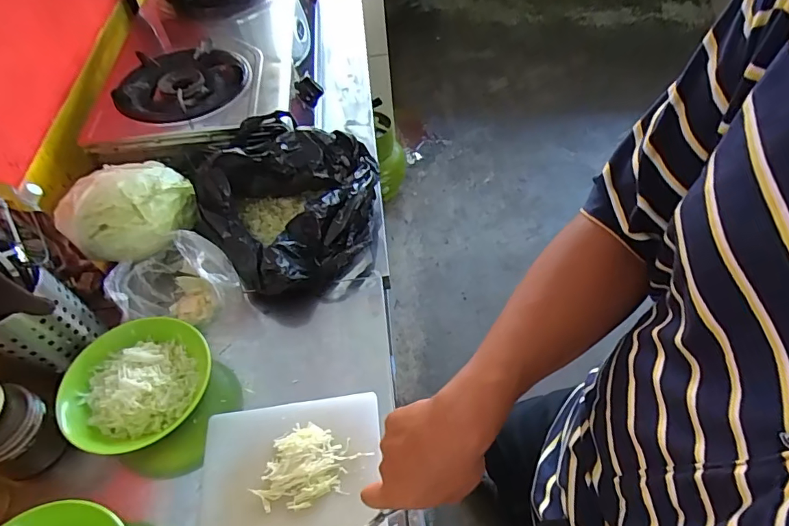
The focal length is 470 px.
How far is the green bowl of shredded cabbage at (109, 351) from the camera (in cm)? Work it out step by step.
Edges: (59, 386), (207, 386)
Physical size ≈ 18.2 cm
Apparent size = 207 - 59 = 148 px
Distance from the camera = focal length × physical size / apparent size = 470 × 18.2 / 148 = 57.8 cm
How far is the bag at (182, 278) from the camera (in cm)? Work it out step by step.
Edges: (122, 320), (229, 261)
Physical size ≈ 16.5 cm
Apparent size = √((229 - 122)² + (320 - 261)²) = 122 px
Distance from the camera = focal length × physical size / apparent size = 470 × 16.5 / 122 = 63.6 cm
